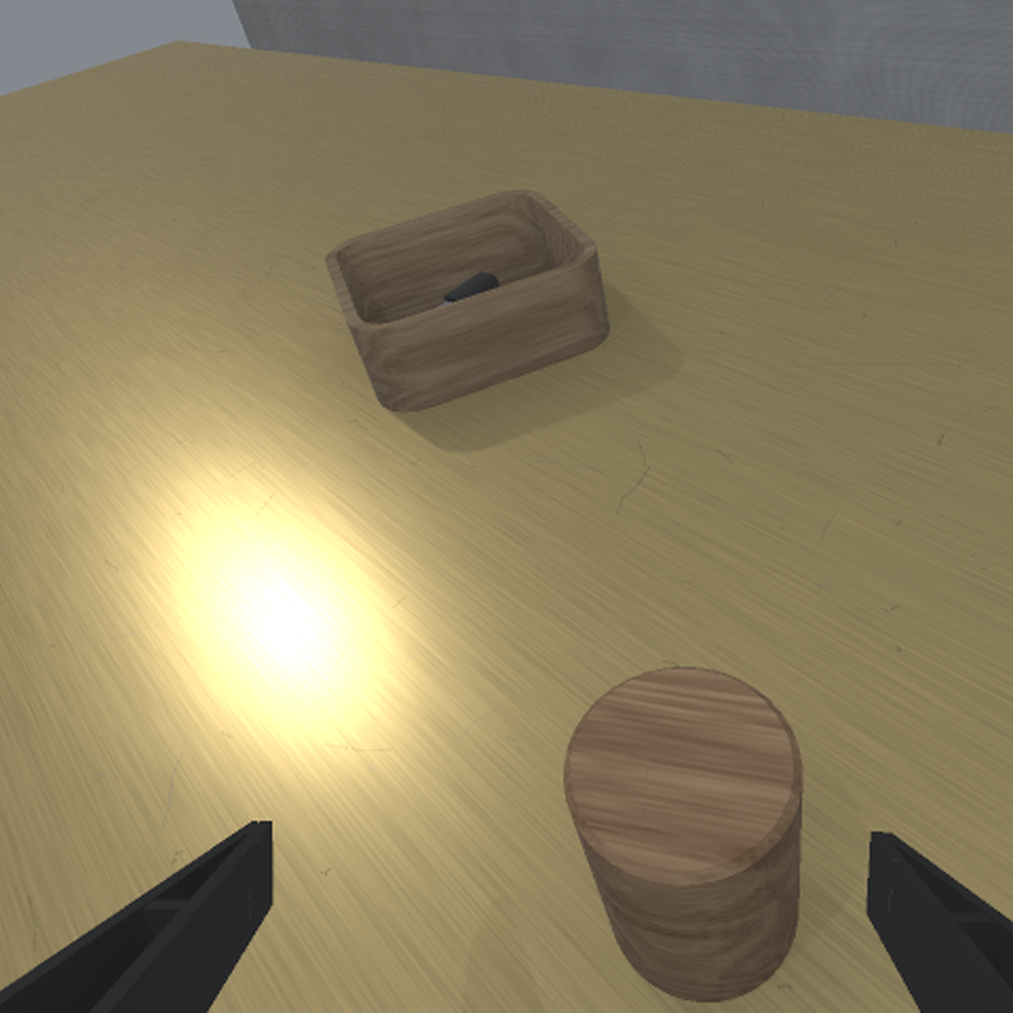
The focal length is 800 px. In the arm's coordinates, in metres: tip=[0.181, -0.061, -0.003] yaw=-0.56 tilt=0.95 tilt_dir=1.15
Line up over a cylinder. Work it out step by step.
Cylinder: pixel (691, 828)
Going straight down, the gripper lands at: (624, 1000)
Offset right in the picture: about 0.017 m
Offset up in the picture: about 0.006 m
Picture right, in the arm's axes = (cos(yaw), sin(yaw)) = (cos(-0.56), sin(-0.56)) = (0.847, -0.531)
Picture up, in the arm's axes = (-sin(yaw), cos(yaw)) = (0.531, 0.847)
Move = offset right * picture right + offset up * picture up = 0.017 * (0.847, -0.531) + 0.006 * (0.531, 0.847) = (0.018, -0.004) m
Goal = tip + move = (0.181, -0.061) + (0.018, -0.004) = (0.199, -0.065) m
Length of the move = sqrt(0.018^2 + (-0.004)^2) = 0.018 m
Already lined up (within 0.02 m)? 0.018 < 0.02, so yes
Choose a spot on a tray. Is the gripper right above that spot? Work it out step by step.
Tray: pixel (475, 326)
Going straight down, the gripper lands at: (624, 1000)
Offset right in the picture: about -0.047 m
Offset up in the picture: about 0.220 m
Picture right, in the arm's axes = (cos(yaw), sin(yaw)) = (cos(-0.56), sin(-0.56)) = (0.847, -0.531)
Picture up, in the arm's axes = (-sin(yaw), cos(yaw)) = (0.531, 0.847)
Move = offset right * picture right + offset up * picture up = -0.047 * (0.847, -0.531) + 0.220 * (0.531, 0.847) = (0.077, 0.211) m
Goal = tip + move = (0.181, -0.061) + (0.077, 0.211) = (0.258, 0.150) m
Length of the move = sqrt(0.077^2 + 0.211^2) = 0.225 m
Lined up (within 0.02 m)? 0.225 >= 0.02, so no
